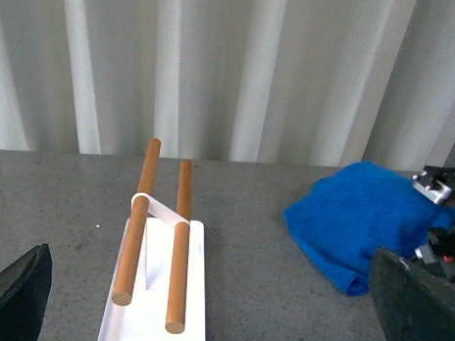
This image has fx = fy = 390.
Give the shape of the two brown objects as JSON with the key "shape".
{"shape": "cylindrical"}

how far is the towel seen at [347, 219] in front of gripper along the direction its pointing
Tell me briefly.
About 13 in along the axis.

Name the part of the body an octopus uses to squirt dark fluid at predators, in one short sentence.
An octopus squirts ink through its siphon, also called a funnel.

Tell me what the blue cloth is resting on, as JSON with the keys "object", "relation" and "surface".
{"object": "blue cloth", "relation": "on", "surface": "dark grey tabletop"}

Before grasping the towel seen at [347, 219], does the gripper need to go left? Return a boolean.
false

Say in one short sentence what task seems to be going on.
A blue cloth seems to be being handled near a small rack, perhaps to hang it up.

